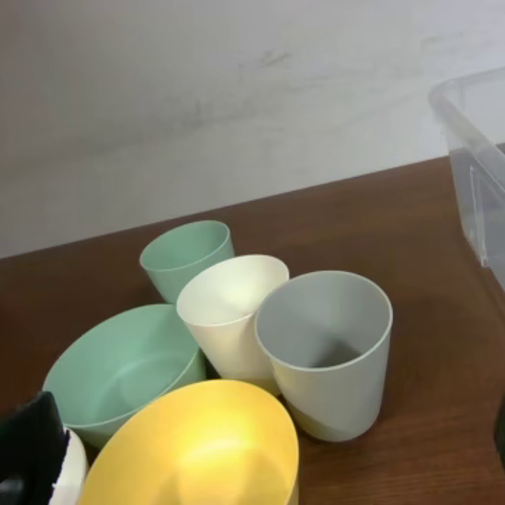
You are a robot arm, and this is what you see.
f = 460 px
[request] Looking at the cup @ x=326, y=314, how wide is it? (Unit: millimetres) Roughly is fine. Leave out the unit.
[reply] 68
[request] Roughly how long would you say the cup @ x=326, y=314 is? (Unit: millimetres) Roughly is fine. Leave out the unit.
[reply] 97
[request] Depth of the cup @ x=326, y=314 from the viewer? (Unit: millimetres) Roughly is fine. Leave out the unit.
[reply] 289
